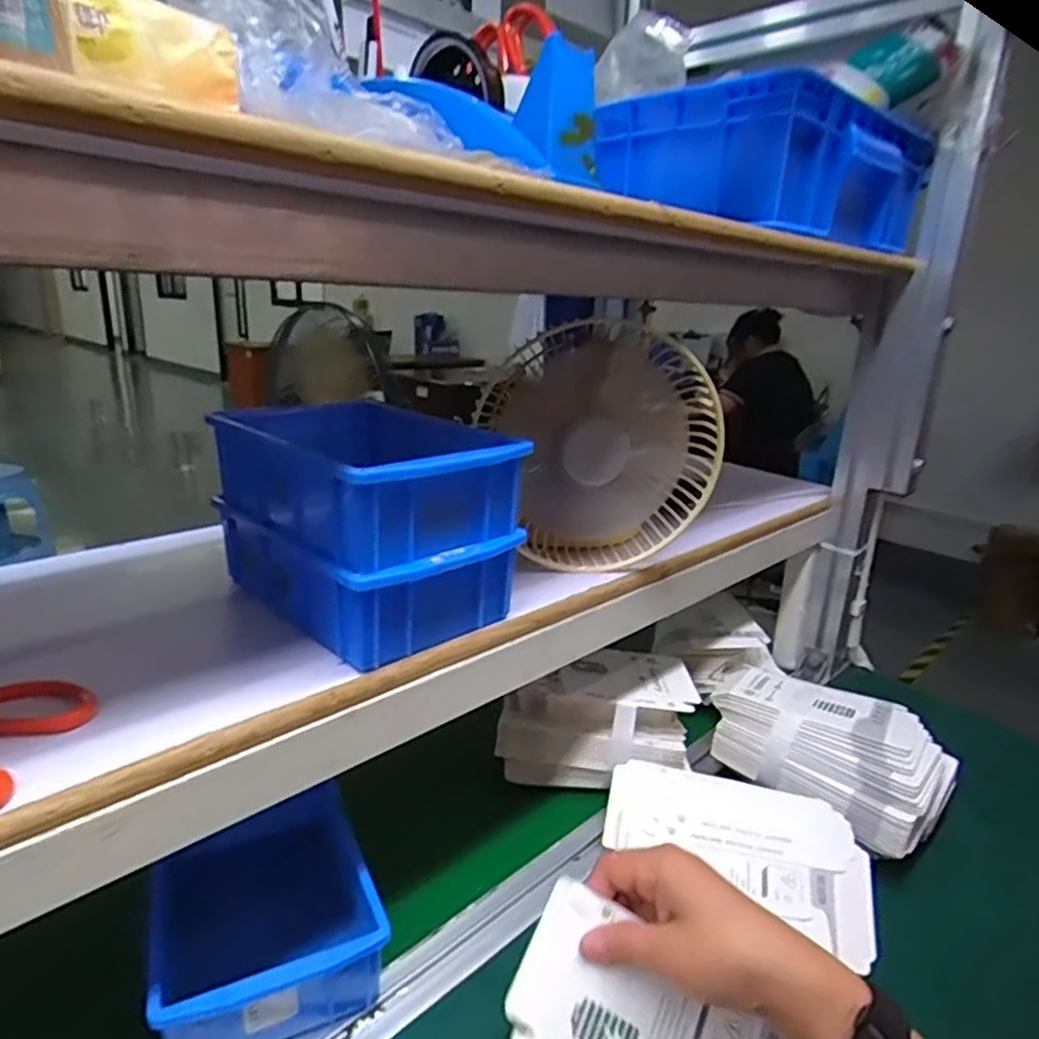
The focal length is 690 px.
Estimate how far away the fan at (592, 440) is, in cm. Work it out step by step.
Edge pixels: (473, 421), (723, 421)
Actual size ≈ 20.8 cm
Size in pixels = 723 − 473 = 250 px
Distance = focal length × actual size ÷ size in pixels = 690 × 20.8 ÷ 250 = 57.4 cm
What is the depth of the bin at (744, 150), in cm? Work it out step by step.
Edge pixels: (595, 110), (925, 182)
Actual size ≈ 32.6 cm
Size in pixels = √((925 − 595)² + (182 − 110)²) = 338 px
Distance = focal length × actual size ÷ size in pixels = 690 × 32.6 ÷ 338 = 66.6 cm
